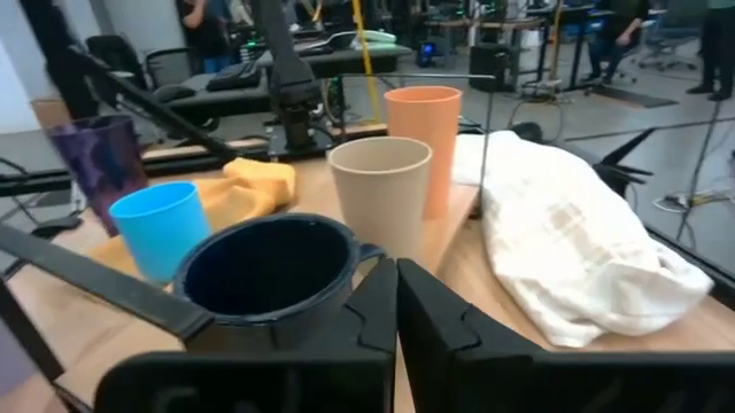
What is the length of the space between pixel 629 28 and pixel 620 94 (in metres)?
0.653

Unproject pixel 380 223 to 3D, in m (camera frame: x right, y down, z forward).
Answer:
(0.012, 0.012, 0.287)

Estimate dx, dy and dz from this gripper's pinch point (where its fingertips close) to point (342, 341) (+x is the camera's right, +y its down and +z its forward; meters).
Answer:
(-0.014, 0.003, -0.049)

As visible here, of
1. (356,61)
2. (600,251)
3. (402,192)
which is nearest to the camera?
(402,192)

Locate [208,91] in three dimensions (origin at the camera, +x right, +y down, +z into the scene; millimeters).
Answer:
(-481, -359, 1134)

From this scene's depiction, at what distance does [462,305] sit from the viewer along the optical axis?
0.075 meters

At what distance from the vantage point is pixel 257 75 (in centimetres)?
113.8

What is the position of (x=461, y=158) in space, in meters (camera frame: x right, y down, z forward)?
(0.136, -0.069, 0.525)

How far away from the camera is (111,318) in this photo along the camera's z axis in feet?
1.202

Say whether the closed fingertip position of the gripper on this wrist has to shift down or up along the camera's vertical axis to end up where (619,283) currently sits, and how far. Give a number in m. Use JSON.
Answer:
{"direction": "down", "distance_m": 0.043}

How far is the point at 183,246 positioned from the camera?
0.383 m

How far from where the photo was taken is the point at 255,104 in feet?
3.521

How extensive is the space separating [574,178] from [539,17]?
3.946 meters

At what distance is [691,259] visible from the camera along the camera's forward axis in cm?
35.3

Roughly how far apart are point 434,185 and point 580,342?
19.3 cm

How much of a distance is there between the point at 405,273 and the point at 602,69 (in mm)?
5047

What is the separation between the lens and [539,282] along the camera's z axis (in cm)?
33.0

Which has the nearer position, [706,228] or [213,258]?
[213,258]

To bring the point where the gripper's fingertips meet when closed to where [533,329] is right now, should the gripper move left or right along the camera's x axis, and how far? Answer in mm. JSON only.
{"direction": "right", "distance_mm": 131}

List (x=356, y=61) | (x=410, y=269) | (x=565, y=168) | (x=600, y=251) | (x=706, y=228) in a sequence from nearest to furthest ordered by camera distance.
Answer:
1. (x=410, y=269)
2. (x=600, y=251)
3. (x=565, y=168)
4. (x=356, y=61)
5. (x=706, y=228)

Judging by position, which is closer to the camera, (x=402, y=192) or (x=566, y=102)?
(x=402, y=192)

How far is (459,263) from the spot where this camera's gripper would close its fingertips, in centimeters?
30.2

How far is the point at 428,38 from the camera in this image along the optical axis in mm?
4938

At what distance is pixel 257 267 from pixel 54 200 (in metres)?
0.641

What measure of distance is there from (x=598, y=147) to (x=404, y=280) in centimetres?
332.1

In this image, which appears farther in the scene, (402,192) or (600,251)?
(600,251)

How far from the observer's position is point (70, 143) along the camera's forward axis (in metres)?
0.414
